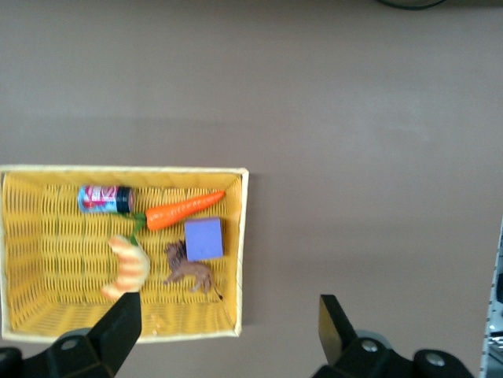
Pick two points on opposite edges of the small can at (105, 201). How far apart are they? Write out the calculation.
Real size ≈ 4.1 cm
Opposite edges: (105, 187), (105, 212)
Apparent size = 212 - 187 = 25 px
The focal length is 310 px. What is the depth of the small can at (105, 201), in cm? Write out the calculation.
Depth = focal length · real size / apparent size = 310 · 4.1 / 25 = 50.8 cm
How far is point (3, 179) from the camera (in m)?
0.468
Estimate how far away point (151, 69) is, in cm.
53.4
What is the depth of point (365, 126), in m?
0.586
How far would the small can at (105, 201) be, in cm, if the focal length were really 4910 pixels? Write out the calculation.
Depth = focal length · real size / apparent size = 4910 · 4.1 / 25 = 805.2 cm
